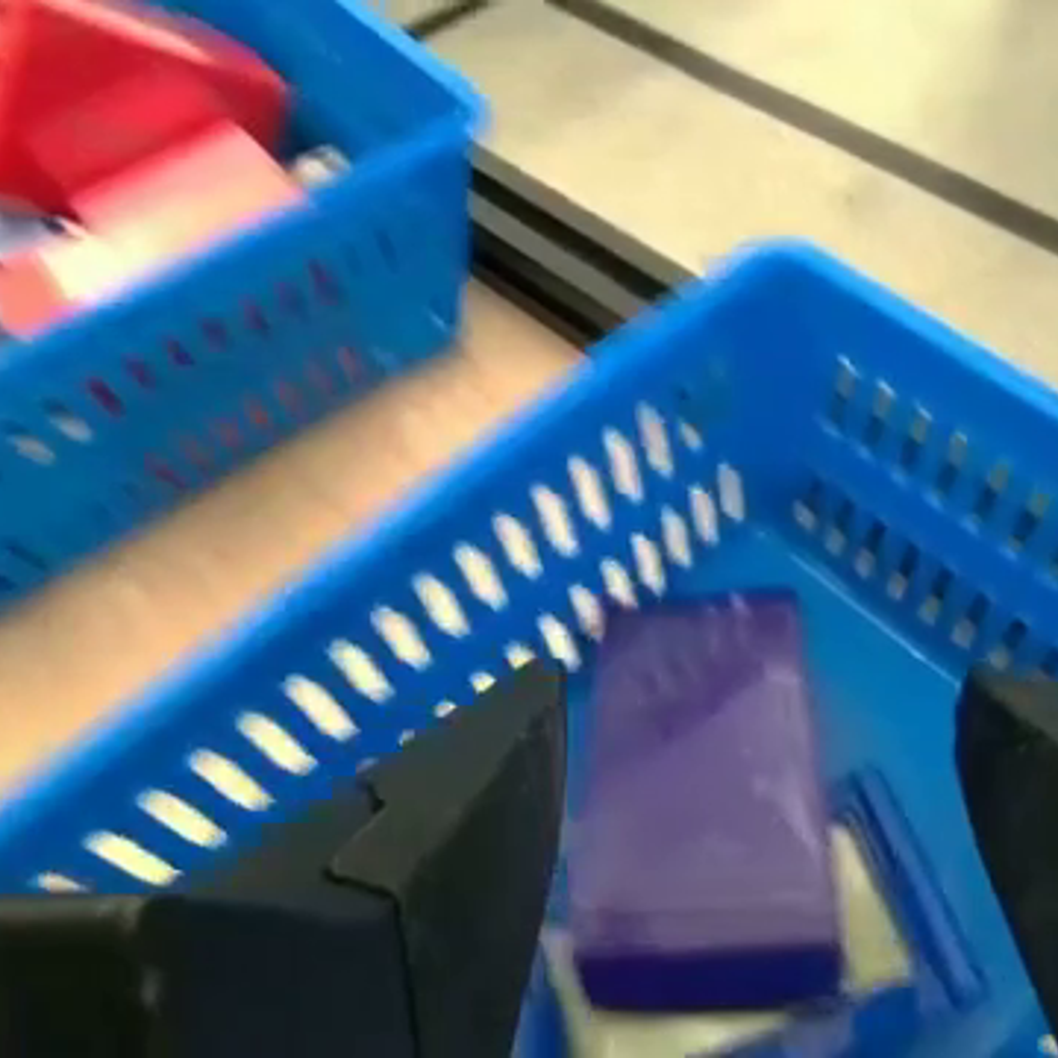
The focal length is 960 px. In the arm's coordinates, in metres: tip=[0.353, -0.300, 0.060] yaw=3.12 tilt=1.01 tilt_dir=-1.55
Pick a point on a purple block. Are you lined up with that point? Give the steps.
Purple block: pixel (700, 794)
Going straight down, the gripper lands at: (753, 778)
Error right in the picture ≈ -0.007 m
Error up in the picture ≈ -0.002 m
Picture right, in the arm's axes = (cos(yaw), sin(yaw)) = (cos(3.12), sin(3.12)) = (-1.000, 0.022)
Picture up, in the arm's axes = (-sin(yaw), cos(yaw)) = (-0.022, -1.000)
Move = error right × picture right + error up × picture up = -0.007 × (-1.000, 0.022) + (-0.002) × (-0.022, -1.000) = (0.007, 0.002) m
Goal = tip + move = (0.353, -0.300) + (0.007, 0.002) = (0.360, -0.298) m
Length of the move = √(0.007² + 0.002²) = 0.007 m
Lined up (within 0.02 m)? 0.007 < 0.02, so yes
